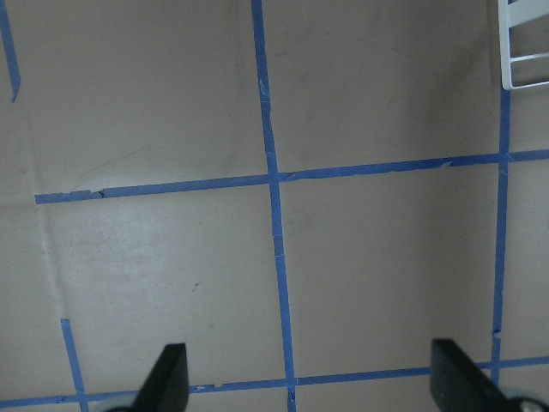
### At what distance from the camera does the surface at 95,55 appear?
391 millimeters

### What distance separates the surface at 78,348 from the surface at 305,322?
261 millimeters

### the depth at the surface at 78,348?
455 millimeters

### How far back from the lens is the surface at 219,310?
447 millimeters

### The surface at 26,201 and the surface at 185,334: distance?
223 millimeters

### Depth estimate for the surface at 382,86, please.
398 millimeters

